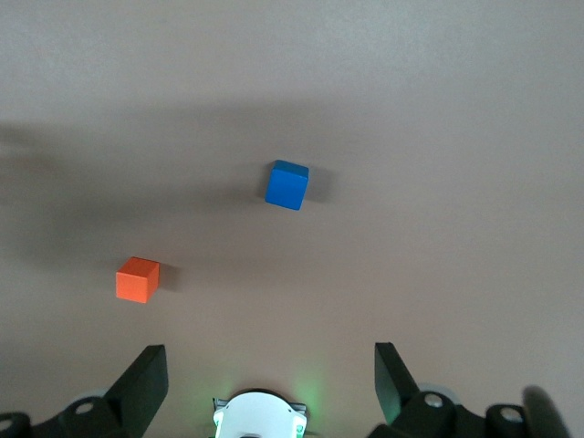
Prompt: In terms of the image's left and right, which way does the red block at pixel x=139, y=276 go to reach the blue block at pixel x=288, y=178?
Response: right

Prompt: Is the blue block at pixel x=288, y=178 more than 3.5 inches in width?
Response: No

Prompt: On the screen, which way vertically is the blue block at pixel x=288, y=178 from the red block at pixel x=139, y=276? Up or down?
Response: up

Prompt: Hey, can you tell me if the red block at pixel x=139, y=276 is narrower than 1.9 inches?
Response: No

